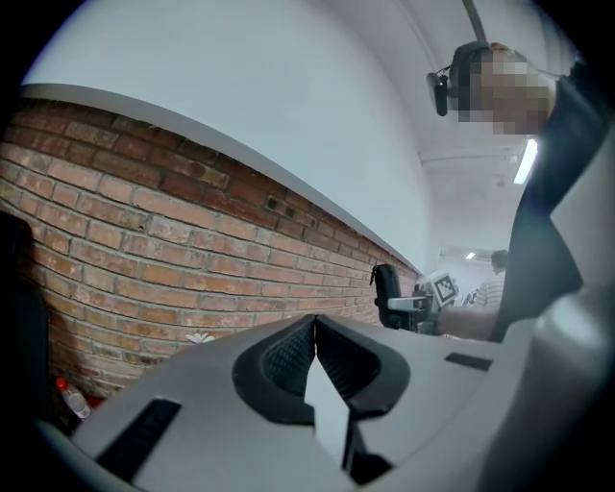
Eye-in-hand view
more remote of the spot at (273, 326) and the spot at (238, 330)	The spot at (238, 330)
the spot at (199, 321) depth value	35.2 cm
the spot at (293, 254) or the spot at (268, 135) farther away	The spot at (293, 254)
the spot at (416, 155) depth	133.6 cm
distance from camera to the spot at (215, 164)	34.6 cm
